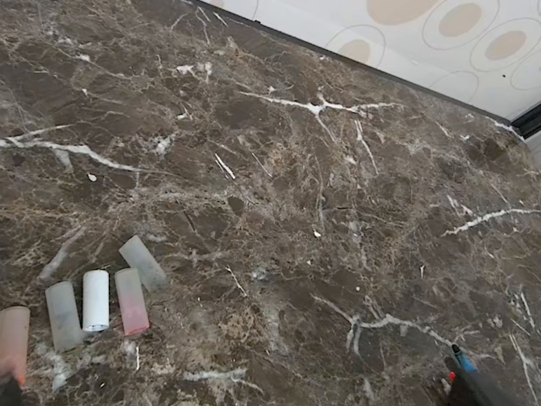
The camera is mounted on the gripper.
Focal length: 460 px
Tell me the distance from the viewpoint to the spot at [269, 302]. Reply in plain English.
Somewhere near 372 mm.

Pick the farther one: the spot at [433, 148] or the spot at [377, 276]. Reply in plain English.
It's the spot at [433, 148].

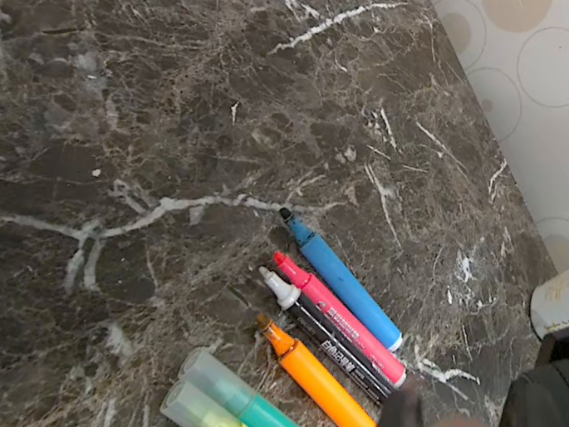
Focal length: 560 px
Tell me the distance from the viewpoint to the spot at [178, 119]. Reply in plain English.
Somewhere near 365 mm.

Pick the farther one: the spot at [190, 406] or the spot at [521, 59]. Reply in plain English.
It's the spot at [521, 59].

